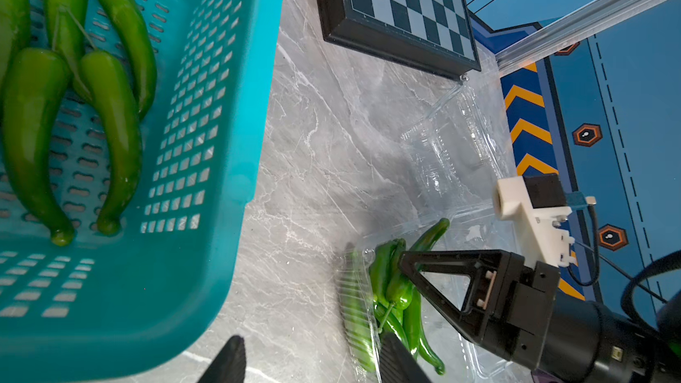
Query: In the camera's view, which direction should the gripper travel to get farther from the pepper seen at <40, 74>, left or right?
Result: right
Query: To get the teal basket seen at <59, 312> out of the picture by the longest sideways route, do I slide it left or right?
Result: right
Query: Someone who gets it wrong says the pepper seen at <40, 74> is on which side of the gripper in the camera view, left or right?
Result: right
